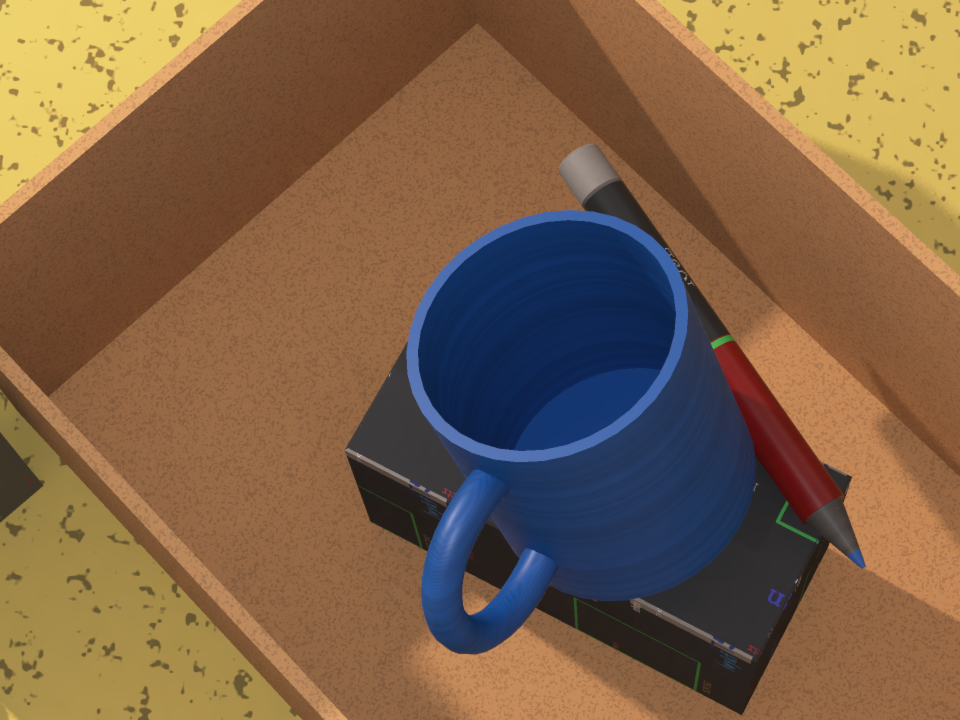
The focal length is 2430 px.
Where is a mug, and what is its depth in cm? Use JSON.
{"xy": [557, 376], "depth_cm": 66.2}
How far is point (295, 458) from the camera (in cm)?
75.4
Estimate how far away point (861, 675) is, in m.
0.723
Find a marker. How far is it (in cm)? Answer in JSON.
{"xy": [744, 383], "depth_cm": 65.8}
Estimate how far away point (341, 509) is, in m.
0.748
